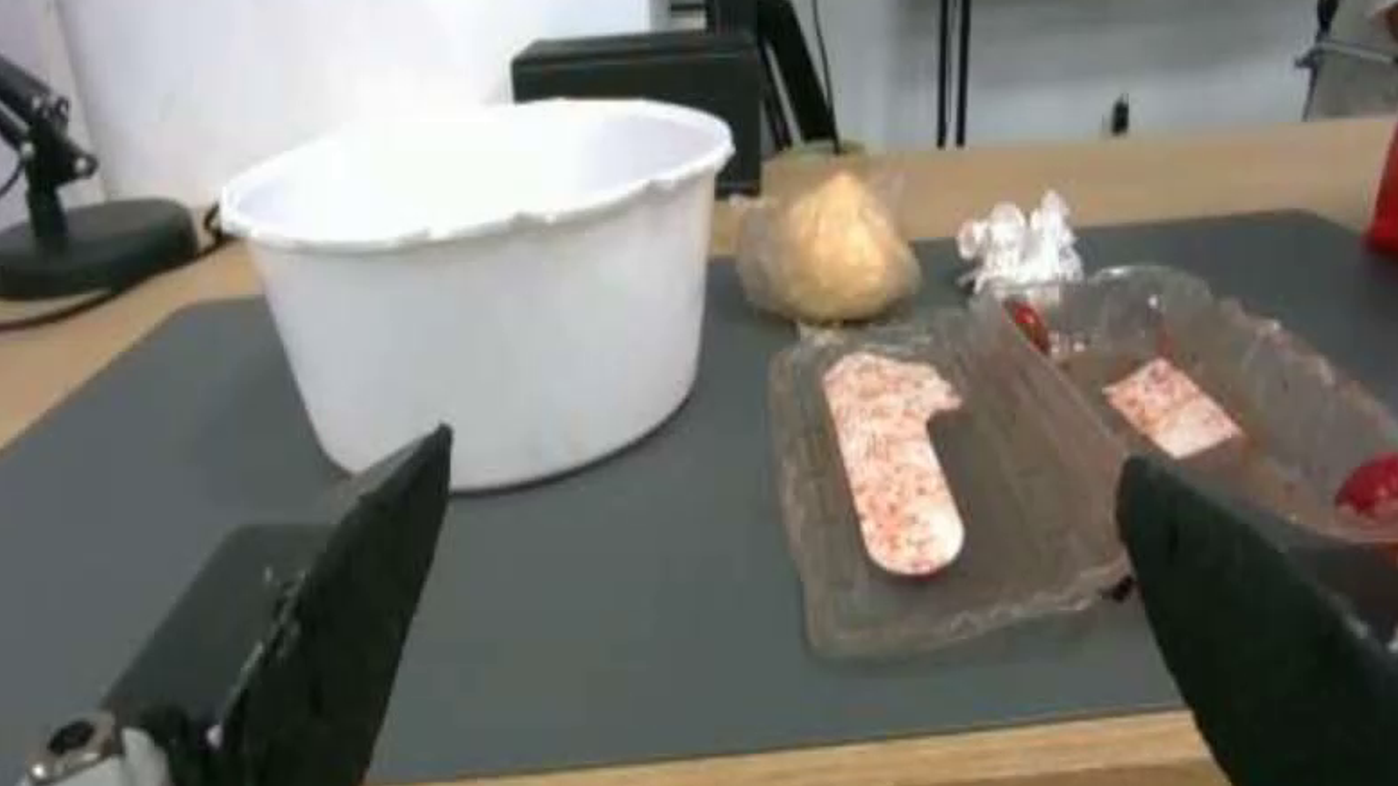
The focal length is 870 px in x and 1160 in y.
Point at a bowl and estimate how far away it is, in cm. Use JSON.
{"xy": [480, 284], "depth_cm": 31.9}
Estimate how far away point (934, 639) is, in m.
0.275
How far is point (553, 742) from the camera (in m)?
0.254
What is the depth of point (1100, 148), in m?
0.765
